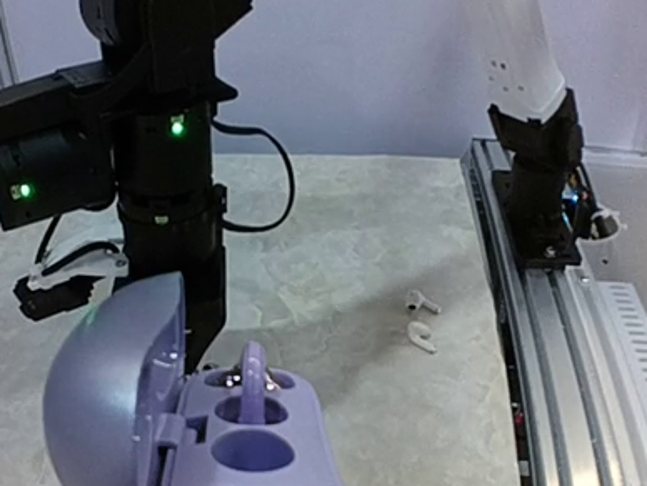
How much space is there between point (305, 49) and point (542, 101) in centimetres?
37.8

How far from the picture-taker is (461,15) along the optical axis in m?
0.70

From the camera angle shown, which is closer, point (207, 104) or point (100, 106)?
point (100, 106)

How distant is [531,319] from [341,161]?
1.190ft

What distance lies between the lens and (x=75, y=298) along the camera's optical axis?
33.1cm

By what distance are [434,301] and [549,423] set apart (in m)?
0.16

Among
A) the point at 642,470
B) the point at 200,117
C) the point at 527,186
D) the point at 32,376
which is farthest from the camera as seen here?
the point at 527,186

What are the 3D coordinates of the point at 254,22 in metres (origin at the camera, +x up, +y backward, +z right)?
(0.302, -0.735, -0.090)

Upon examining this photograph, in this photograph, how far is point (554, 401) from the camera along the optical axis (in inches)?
15.41

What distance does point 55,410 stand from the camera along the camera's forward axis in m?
0.06

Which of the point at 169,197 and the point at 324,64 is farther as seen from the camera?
the point at 324,64

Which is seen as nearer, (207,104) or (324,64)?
(207,104)

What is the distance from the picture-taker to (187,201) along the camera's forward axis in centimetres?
30.2

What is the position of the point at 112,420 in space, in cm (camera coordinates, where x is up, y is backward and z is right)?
(-2.1, -6.2, -2.4)

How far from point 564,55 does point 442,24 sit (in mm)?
175

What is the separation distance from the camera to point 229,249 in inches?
22.53

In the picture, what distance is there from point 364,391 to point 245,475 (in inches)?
13.45

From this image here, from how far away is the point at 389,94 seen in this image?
0.77 metres

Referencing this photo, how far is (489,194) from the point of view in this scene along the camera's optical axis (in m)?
0.65

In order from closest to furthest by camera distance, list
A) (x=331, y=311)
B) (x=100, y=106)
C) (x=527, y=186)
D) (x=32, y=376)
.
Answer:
(x=100, y=106) → (x=32, y=376) → (x=331, y=311) → (x=527, y=186)

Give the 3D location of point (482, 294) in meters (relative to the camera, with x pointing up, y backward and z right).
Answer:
(-0.046, -0.498, 0.144)

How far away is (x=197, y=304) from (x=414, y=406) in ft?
0.58

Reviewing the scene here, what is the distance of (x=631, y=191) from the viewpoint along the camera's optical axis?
661mm
